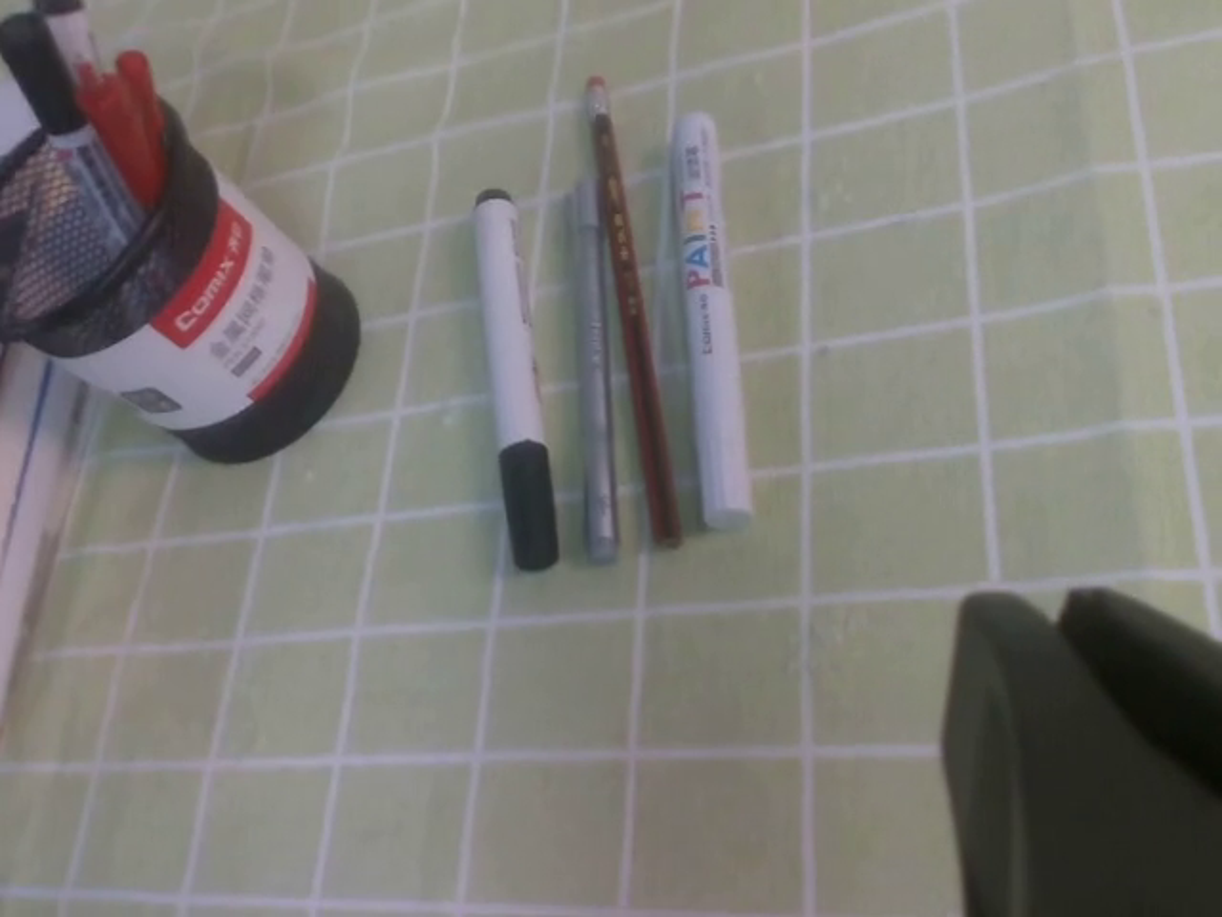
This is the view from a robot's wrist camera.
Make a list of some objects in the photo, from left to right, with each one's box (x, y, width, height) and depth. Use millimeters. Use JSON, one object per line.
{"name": "black mesh pen holder", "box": [0, 107, 359, 355], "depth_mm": 359}
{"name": "gray pen", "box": [0, 11, 143, 243], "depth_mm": 312}
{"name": "red pen", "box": [76, 75, 84, 133], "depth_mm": 323}
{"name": "red pen", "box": [115, 50, 49, 101], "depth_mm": 320}
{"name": "white paint marker", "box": [474, 189, 85, 382], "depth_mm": 350}
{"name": "gray pen", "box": [569, 180, 50, 384], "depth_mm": 369}
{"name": "brown pencil", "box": [586, 76, 96, 470], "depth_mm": 344}
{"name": "white paint marker", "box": [672, 113, 80, 416], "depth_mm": 327}

